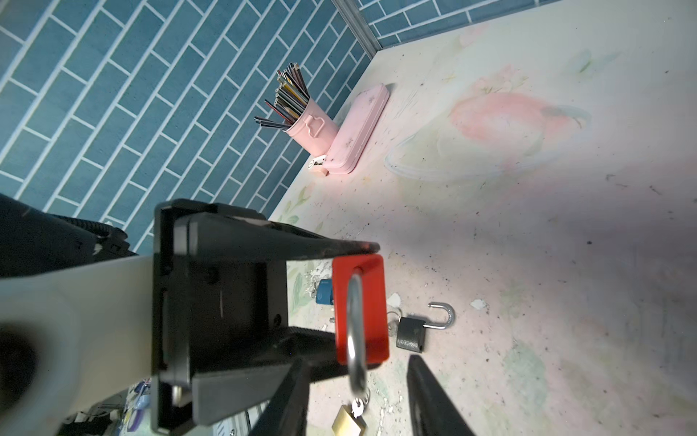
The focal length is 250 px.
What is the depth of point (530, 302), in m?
0.223
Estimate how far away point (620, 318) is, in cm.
18.3
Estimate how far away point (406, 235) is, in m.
0.346
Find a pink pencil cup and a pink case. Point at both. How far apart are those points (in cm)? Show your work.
Pink pencil cup: pixel (313, 130), depth ≈ 53.7 cm
Pink case: pixel (349, 142), depth ≈ 50.8 cm
Offset across the image ≈ 8.7 cm
Depth offset = 53.7 - 50.8 = 2.9 cm
Total distance = √(offset across the image² + depth offset²) = √(8.7² + 2.9²) = 9.2 cm
